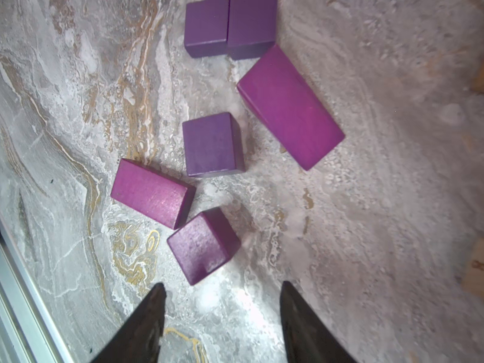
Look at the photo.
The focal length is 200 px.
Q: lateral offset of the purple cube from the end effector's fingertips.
Around 0.010 m left.
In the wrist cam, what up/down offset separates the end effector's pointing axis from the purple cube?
Move 0.006 m up.
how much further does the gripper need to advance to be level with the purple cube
Around 0.024 m to go.
